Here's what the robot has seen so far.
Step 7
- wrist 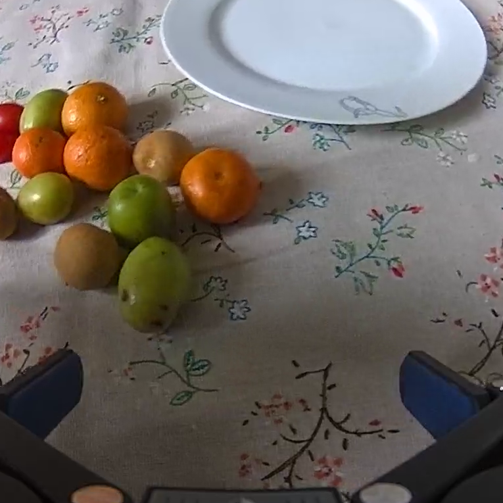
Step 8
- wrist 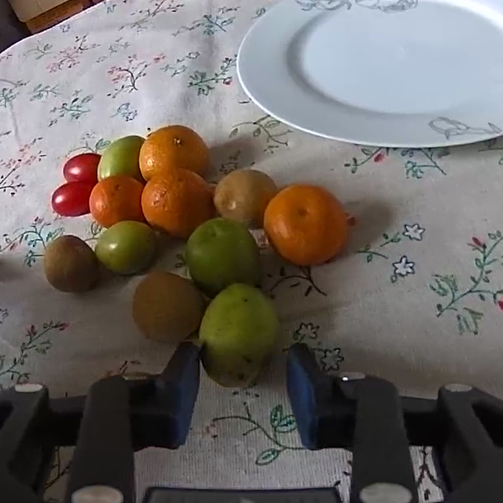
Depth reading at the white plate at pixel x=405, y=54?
26.5 cm.
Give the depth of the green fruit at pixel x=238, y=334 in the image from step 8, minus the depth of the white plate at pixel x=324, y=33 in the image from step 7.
-12.6 cm.
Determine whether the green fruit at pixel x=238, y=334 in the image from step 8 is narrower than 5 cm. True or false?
True.
